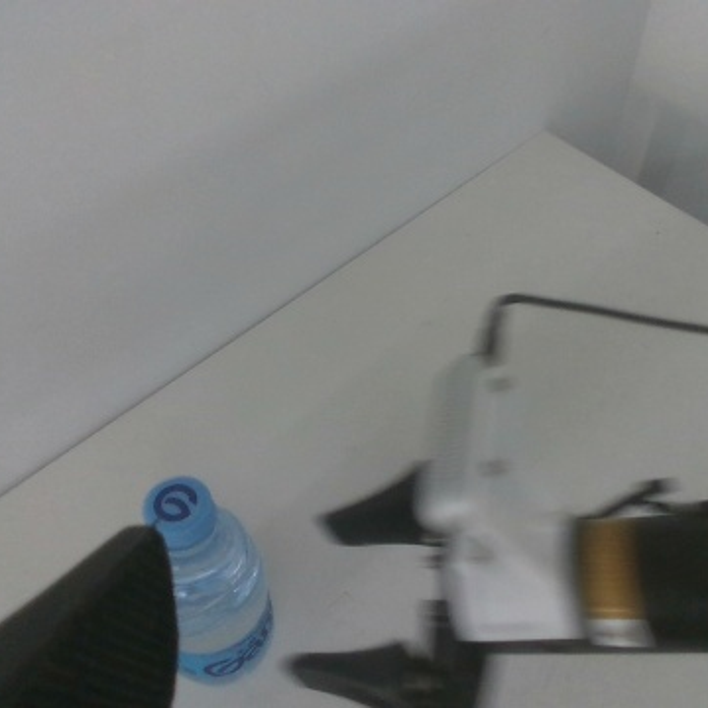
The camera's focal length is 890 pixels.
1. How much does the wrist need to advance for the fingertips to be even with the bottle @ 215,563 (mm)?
around 266 millimeters
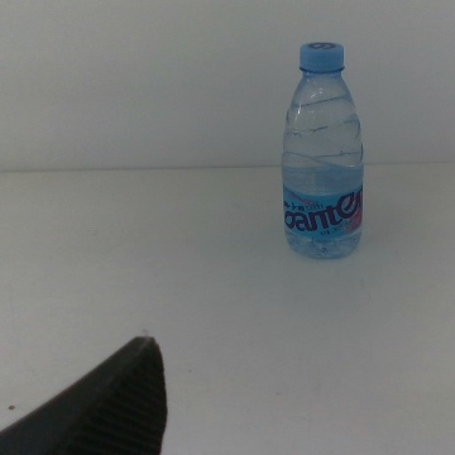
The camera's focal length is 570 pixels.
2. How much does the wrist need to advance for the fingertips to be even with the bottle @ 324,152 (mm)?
around 311 millimeters
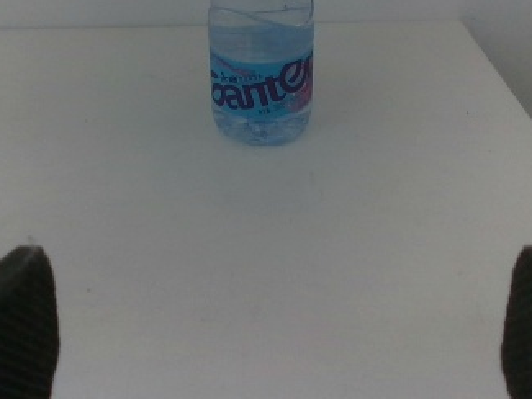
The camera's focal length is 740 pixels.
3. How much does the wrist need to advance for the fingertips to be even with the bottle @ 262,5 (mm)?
around 311 millimeters
